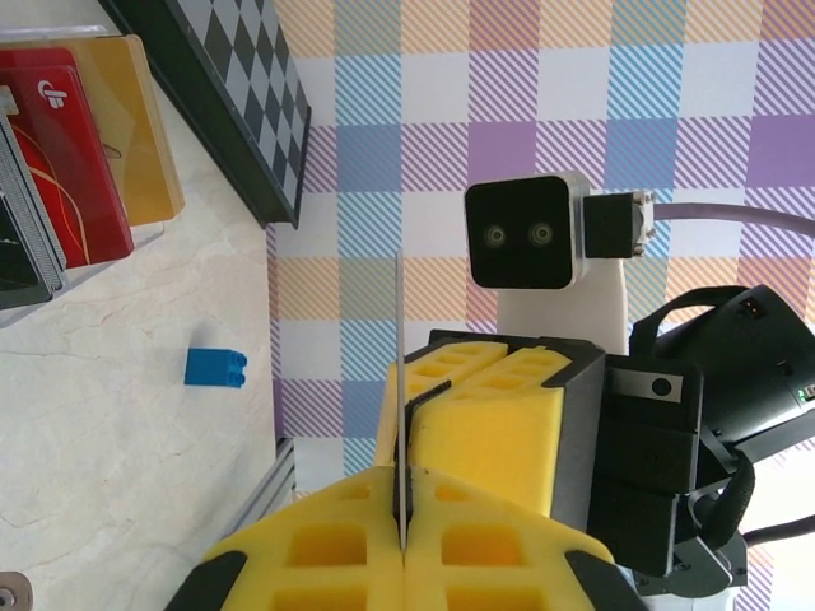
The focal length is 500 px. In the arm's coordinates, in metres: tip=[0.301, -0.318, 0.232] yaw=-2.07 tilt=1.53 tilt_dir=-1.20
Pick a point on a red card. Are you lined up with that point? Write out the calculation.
Red card: pixel (57, 127)
Spot straight below the gripper: left of the image
Offset right in the image ≈ 0.052 m
Offset up in the image ≈ 0.150 m
Image right, in the arm's axes = (cos(yaw), sin(yaw)) = (cos(-2.07), sin(-2.07)) = (-0.479, -0.878)
Image up, in the arm's axes = (-sin(yaw), cos(yaw)) = (0.878, -0.479)
Move = offset right × image right + offset up × image up = 0.052 × (-0.479, -0.878) + 0.150 × (0.878, -0.479) = (0.107, -0.118) m
Goal = tip + move = (0.301, -0.318) + (0.107, -0.118) = (0.408, -0.436) m
Length of the move = √(0.107² + (-0.118)²) = 0.159 m
Lined up (within 0.02 m)? 0.159 ≥ 0.02, so no
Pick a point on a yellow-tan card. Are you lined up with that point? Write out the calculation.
Yellow-tan card: pixel (134, 121)
Spot straight below the gripper: left of the image
Offset right in the image ≈ 0.072 m
Offset up in the image ≈ 0.173 m
Image right, in the arm's axes = (cos(yaw), sin(yaw)) = (cos(-2.07), sin(-2.07)) = (-0.479, -0.878)
Image up, in the arm's axes = (-sin(yaw), cos(yaw)) = (0.878, -0.479)
Move = offset right × image right + offset up × image up = 0.072 × (-0.479, -0.878) + 0.173 × (0.878, -0.479) = (0.117, -0.146) m
Goal = tip + move = (0.301, -0.318) + (0.117, -0.146) = (0.418, -0.464) m
Length of the move = √(0.117² + (-0.146)²) = 0.187 m
Lined up (within 0.02 m)? 0.187 ≥ 0.02, so no
